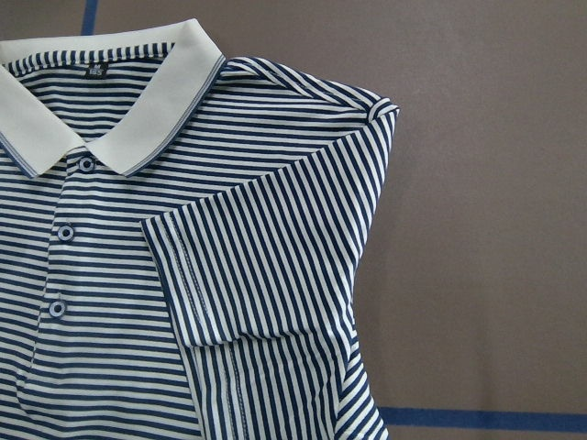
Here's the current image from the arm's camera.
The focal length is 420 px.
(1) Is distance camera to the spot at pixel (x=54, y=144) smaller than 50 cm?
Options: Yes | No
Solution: Yes
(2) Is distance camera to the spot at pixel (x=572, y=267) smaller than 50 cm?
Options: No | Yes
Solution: Yes
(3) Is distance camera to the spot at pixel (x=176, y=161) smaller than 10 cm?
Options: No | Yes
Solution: No
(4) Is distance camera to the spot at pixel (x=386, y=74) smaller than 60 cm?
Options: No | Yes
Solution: Yes
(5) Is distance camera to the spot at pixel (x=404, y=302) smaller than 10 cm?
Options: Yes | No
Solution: No
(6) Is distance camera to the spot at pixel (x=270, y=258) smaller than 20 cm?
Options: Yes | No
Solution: No
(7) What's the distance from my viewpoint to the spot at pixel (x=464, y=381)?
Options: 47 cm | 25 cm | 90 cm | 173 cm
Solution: 25 cm
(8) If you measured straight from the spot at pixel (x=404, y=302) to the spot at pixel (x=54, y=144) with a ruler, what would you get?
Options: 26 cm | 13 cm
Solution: 26 cm
